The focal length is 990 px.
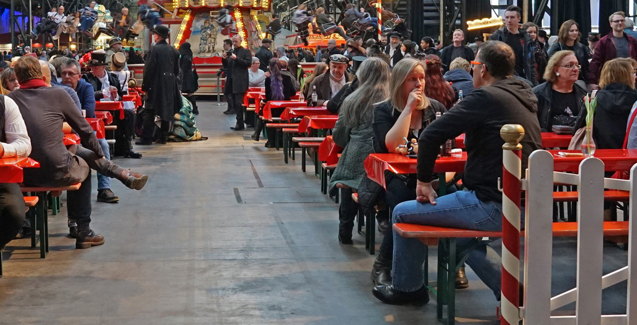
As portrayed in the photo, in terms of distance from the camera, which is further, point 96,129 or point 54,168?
point 96,129

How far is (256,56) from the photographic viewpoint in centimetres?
1956

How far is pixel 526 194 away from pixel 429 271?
2372 millimetres

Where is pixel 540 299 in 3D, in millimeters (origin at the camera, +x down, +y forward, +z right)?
(569, 4293, 913)

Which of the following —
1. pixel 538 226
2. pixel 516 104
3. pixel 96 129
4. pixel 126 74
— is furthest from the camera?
pixel 126 74

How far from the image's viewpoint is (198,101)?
25.1 m

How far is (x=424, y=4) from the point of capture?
33.1 m

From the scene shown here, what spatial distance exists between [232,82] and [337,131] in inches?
416

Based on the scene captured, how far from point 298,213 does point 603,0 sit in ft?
42.3

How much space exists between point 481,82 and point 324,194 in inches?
163

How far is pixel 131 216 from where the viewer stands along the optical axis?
8407 millimetres

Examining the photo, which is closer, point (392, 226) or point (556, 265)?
point (392, 226)

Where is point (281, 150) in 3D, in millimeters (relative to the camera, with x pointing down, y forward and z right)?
(-167, 13706, -517)

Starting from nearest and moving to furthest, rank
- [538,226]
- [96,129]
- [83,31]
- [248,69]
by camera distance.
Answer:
[538,226]
[96,129]
[248,69]
[83,31]

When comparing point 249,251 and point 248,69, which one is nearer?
point 249,251

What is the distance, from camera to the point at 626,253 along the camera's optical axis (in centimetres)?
695

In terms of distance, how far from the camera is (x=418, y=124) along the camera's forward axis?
250 inches

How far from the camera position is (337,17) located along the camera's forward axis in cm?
3667

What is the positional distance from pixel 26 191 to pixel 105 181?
2481 mm

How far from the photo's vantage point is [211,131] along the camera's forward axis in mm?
16508

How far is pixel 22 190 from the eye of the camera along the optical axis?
677 centimetres

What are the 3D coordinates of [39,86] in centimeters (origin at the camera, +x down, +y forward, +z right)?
(-53, 671, -193)

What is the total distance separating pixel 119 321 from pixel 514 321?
2045mm
